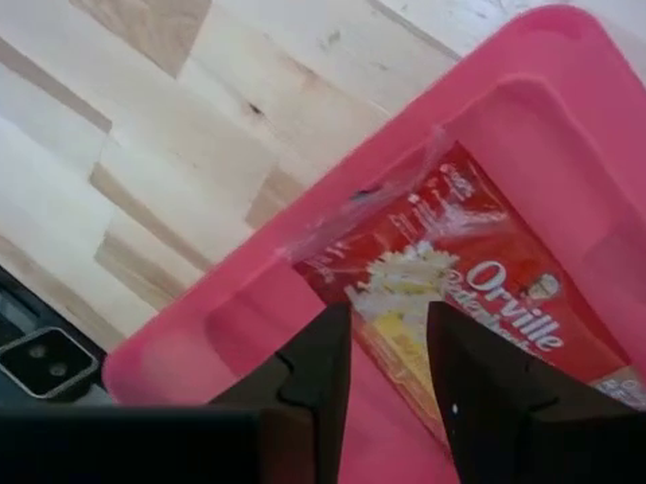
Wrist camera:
Give the along-axis distance from the fingertip plane to the pink bin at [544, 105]. In metres, please. Round it.
About 0.12 m
Give the along-axis distance from the fingertip plane to the packet. In metres, please. Round it.
About 0.09 m
Report the pink bin's offset above or below the gripper's aim line in the gripper frame. In metres, please. Round it.
0.04 m up
How should I move, left or right, to get my gripper in line with the packet?
Right
